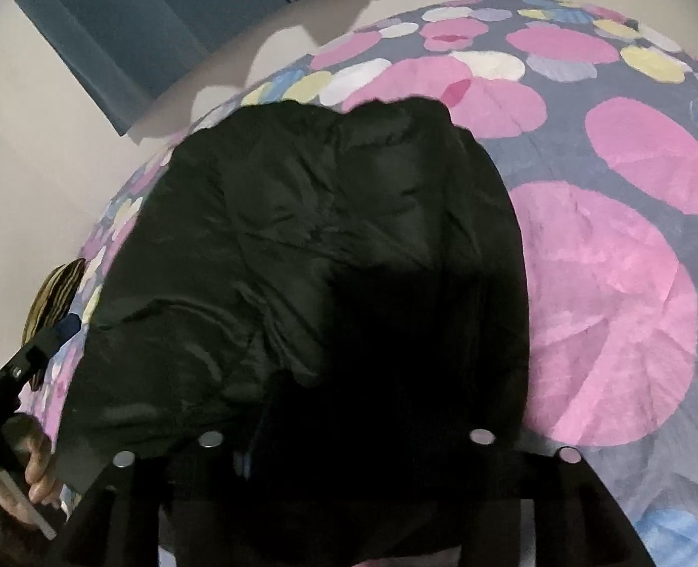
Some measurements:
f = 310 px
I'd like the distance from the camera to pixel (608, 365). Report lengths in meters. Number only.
0.101
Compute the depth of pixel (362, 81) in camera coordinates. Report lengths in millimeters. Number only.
361
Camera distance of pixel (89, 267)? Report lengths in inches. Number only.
23.6
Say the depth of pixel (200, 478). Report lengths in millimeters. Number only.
56
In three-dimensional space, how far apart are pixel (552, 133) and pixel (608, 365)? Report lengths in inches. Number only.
7.1
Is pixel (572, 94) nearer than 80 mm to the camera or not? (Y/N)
N.
